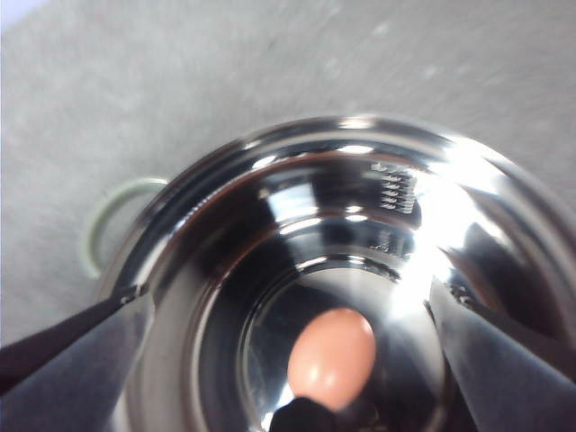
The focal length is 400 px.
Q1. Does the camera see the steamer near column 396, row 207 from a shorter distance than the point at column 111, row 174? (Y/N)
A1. Y

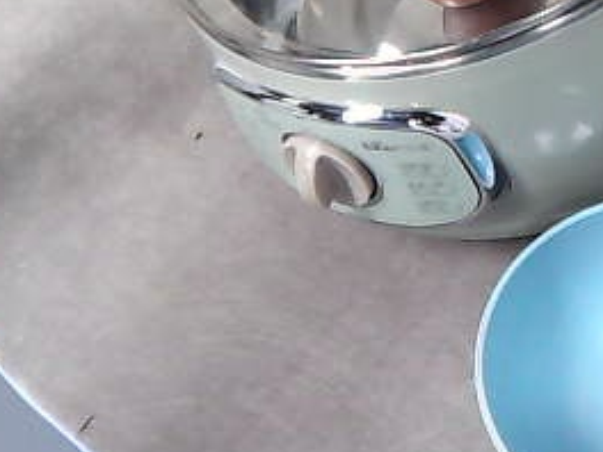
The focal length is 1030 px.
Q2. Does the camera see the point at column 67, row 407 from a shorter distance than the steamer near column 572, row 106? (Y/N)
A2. N

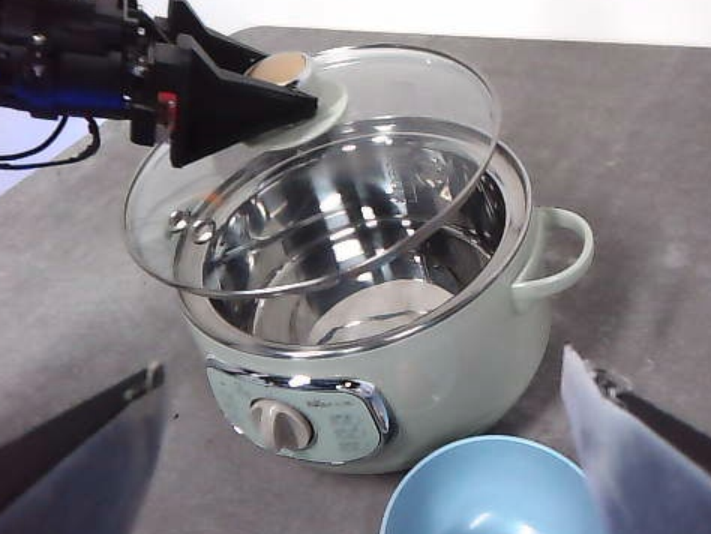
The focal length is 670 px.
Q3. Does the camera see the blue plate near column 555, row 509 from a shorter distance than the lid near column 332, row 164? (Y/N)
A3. Y

